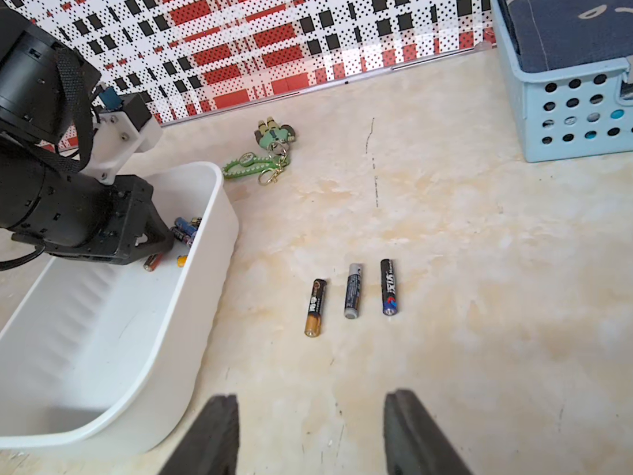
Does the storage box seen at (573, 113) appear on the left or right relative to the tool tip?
right
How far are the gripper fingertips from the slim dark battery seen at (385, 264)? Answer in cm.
21.5 cm
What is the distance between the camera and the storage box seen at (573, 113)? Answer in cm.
29.1 cm
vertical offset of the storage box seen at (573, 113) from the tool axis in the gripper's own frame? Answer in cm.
1.4 cm up
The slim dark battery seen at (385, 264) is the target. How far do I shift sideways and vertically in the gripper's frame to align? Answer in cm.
5.9 cm right, then 8.6 cm down
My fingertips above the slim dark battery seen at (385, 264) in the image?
no
